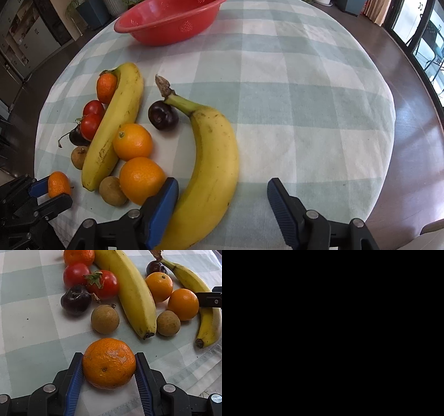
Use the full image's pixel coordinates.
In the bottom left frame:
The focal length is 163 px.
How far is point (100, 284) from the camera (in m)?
0.15
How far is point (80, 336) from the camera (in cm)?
15.1
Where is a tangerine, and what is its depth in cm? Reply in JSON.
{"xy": [109, 367], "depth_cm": 10.1}
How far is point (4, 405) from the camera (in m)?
0.06
